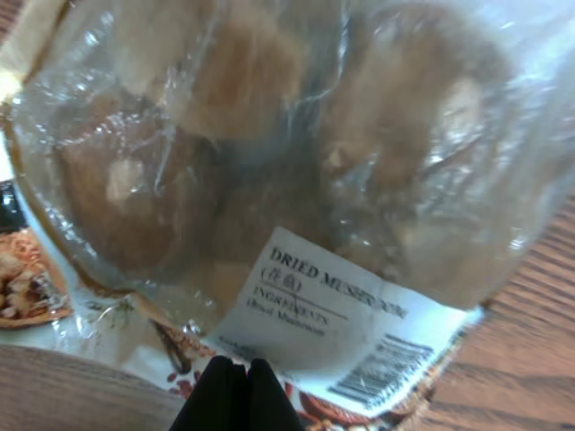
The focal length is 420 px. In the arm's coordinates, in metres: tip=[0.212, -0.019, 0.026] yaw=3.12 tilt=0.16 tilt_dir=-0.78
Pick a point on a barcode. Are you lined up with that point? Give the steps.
Barcode: at (375, 380)
Going straight down, the gripper lands at: (249, 301)
Gap right in the picture ≈ 0.032 m
Gap up in the picture ≈ 0.002 m
Picture right, in the arm's axes = (cos(yaw), sin(yaw)) = (cos(3.12), sin(3.12)) = (-1.000, 0.022)
Picture up, in the arm's axes = (-sin(yaw), cos(yaw)) = (-0.022, -1.000)
Move = gap right · picture right + gap up · picture up = 0.032 · (-1.000, 0.022) + 0.002 · (-0.022, -1.000) = (-0.032, -0.001) m
Target = tip + move = (0.212, -0.019) + (-0.032, -0.001) = (0.180, -0.020) m
Length of the move = √((-0.032)² + (-0.001)²) = 0.032 m
Lined up (within 0.02 m)? 0.032 ≥ 0.02, so no
